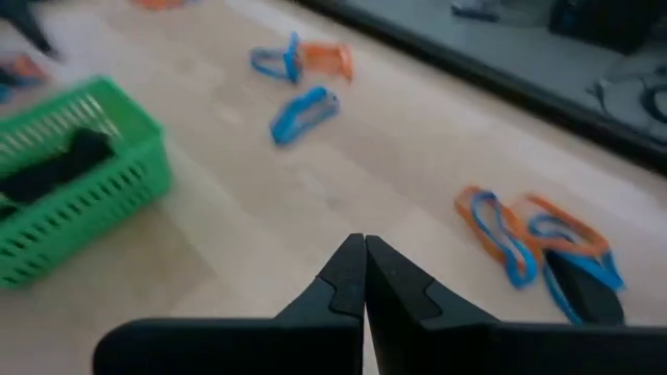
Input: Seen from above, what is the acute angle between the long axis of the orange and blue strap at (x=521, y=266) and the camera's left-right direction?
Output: approximately 76 deg
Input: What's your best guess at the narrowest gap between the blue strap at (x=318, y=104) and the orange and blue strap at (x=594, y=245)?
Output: approximately 0.177 m
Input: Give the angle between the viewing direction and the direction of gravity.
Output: approximately 38 deg
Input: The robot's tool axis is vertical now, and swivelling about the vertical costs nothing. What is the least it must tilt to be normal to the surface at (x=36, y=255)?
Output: approximately 80 deg
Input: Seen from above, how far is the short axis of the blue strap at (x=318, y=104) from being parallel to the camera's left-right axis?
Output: approximately 48 deg
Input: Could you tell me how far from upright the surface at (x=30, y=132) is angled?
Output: approximately 10 deg
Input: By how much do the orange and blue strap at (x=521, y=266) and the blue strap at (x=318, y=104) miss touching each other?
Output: approximately 0.148 m
